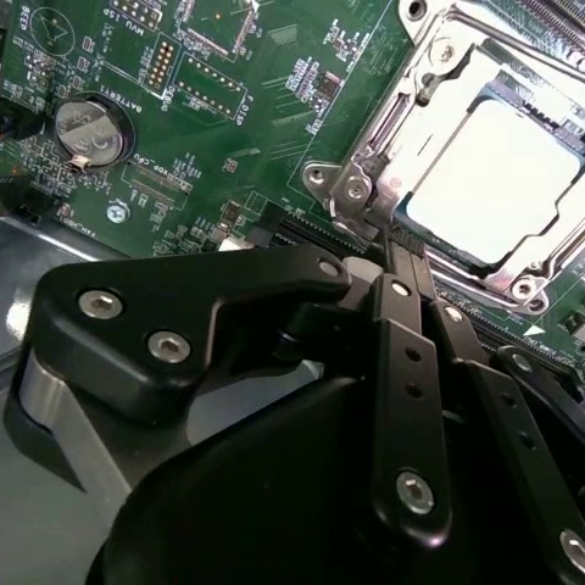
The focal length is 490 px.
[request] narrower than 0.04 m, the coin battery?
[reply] yep
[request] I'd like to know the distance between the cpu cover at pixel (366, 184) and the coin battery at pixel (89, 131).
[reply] 0.085 m
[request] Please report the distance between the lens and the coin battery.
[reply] 0.144 m
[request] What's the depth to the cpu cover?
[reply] 0.150 m
